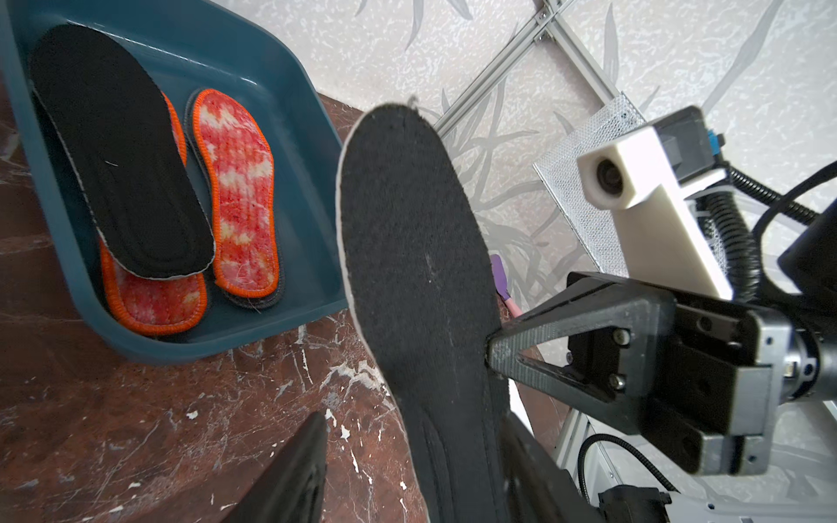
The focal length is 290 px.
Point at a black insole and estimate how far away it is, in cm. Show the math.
Pixel: (100, 96)
Edges: (76, 173), (171, 129)
Size in pixels = √((171 − 76)² + (173 − 129)²) = 105 px
Physical size ≈ 7.8 cm
Depth = focal length × physical size / size in pixels = 290 × 7.8 / 105 = 21.5 cm
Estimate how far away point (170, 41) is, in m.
0.318
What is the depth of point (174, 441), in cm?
19.9
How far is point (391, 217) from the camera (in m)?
0.118
